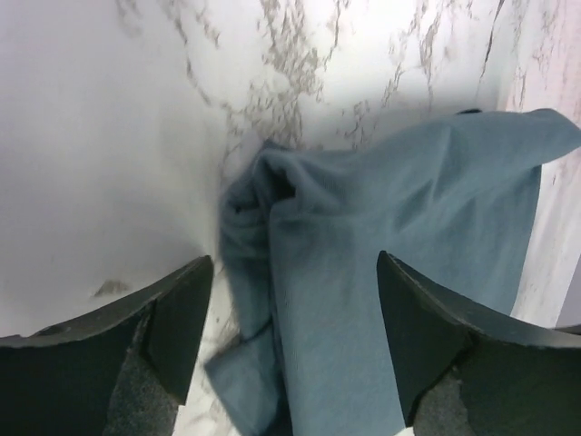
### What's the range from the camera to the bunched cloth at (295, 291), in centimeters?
15.7 cm.

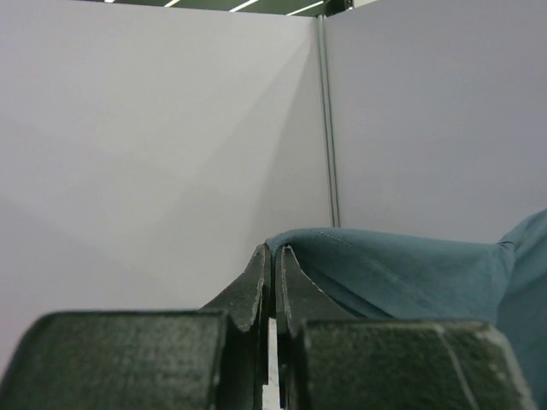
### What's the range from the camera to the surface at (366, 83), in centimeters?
107.7 cm.

